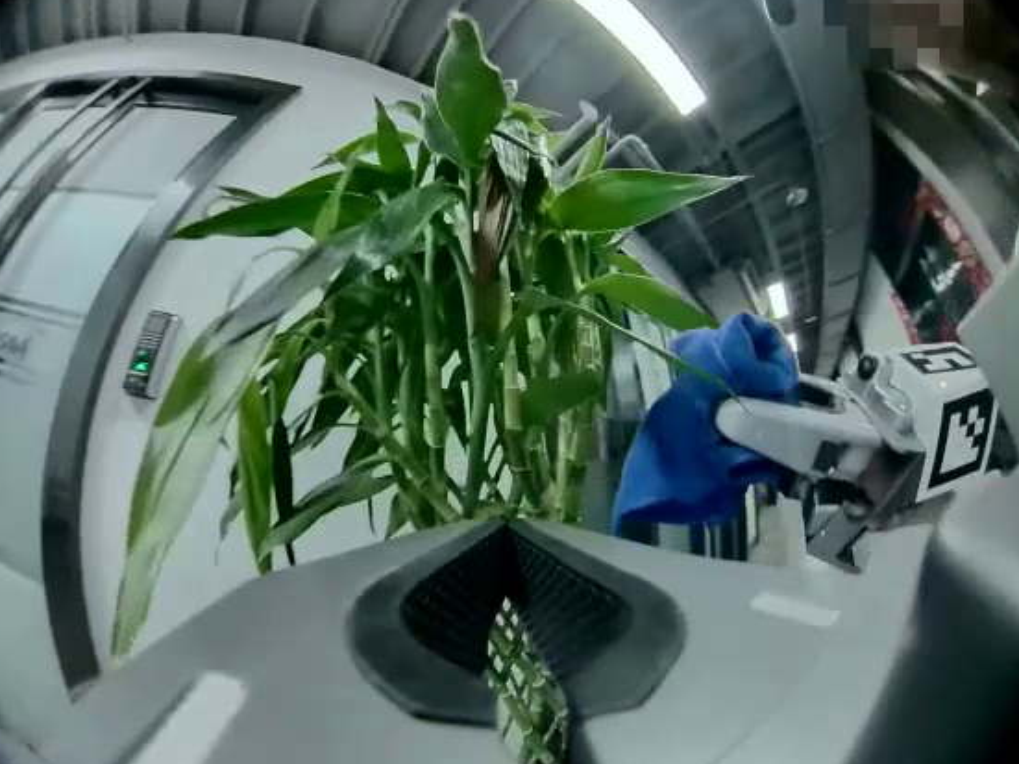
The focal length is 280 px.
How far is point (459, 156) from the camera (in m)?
0.242
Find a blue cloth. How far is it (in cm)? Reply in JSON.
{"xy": [681, 472], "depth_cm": 16.4}
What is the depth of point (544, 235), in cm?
31.8
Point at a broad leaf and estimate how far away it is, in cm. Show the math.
Location: (546, 396)
Edge pixels: (522, 411), (595, 374)
Size in pixels = √((595 − 522)² + (411 − 374)²) = 82 px
True size ≈ 7.1 cm
Depth = focal length × true size / size in pixels = 280 × 7.1 / 82 = 24.2 cm
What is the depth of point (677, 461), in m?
0.166
